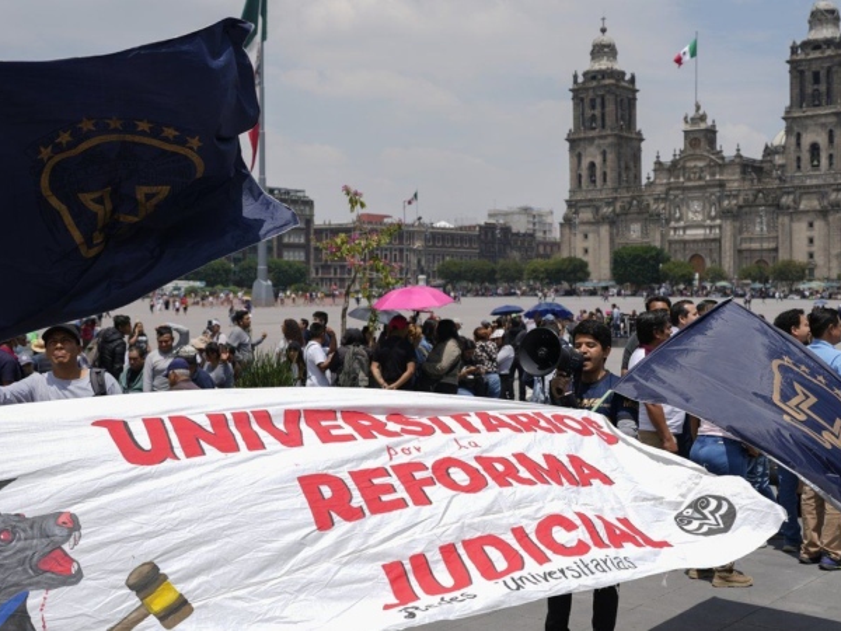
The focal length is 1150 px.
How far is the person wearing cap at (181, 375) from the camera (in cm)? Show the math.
Opposite edges: (168, 387), (200, 388)
Physical size ≈ 19.0 cm
Size in the image = √((200 - 168)² + (388 - 387)²) = 32 px
Distance from the camera = focal length · physical size / size in the image = 1150 · 19.0 / 32 = 682.8 cm
